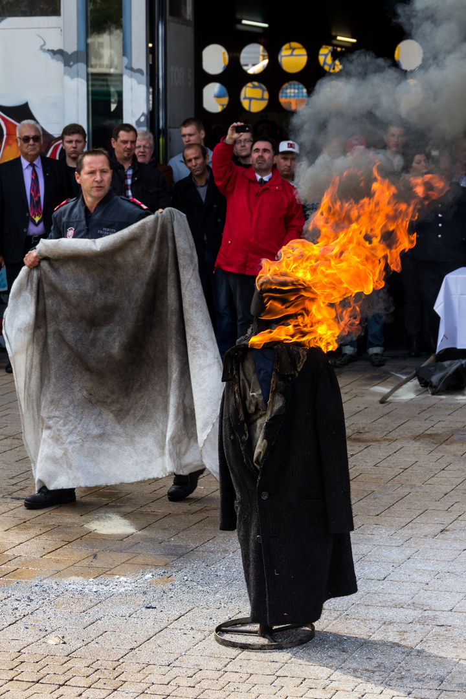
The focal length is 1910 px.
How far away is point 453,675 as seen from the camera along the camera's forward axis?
7437mm

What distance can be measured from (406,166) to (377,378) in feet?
18.3

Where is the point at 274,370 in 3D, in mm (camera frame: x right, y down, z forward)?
(171, 86, 7816)

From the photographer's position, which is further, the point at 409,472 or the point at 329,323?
the point at 409,472

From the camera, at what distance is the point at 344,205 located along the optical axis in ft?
35.3

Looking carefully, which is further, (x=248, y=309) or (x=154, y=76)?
(x=154, y=76)

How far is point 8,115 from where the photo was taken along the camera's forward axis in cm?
2306

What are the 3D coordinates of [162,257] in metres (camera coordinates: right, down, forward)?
(-0.44, -0.57, 11.86)

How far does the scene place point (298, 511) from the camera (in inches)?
306

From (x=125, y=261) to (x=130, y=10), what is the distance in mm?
11168

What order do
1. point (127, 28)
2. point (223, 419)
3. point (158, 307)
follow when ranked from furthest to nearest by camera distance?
point (127, 28)
point (158, 307)
point (223, 419)

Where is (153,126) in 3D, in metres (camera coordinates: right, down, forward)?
(-0.95, -2.66, 22.84)

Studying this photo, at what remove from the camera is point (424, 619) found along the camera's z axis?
8.51 metres

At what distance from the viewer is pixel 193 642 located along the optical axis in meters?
8.16

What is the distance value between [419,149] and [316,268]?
6.32m

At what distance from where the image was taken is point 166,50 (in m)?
23.0

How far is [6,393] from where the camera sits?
733 inches

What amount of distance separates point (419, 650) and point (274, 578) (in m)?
0.70

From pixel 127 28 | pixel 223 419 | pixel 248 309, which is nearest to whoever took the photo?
pixel 223 419

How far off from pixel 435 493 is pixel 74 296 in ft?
8.58

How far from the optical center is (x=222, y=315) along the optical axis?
1994cm

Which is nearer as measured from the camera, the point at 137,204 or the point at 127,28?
the point at 137,204

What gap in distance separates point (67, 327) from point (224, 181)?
621 centimetres
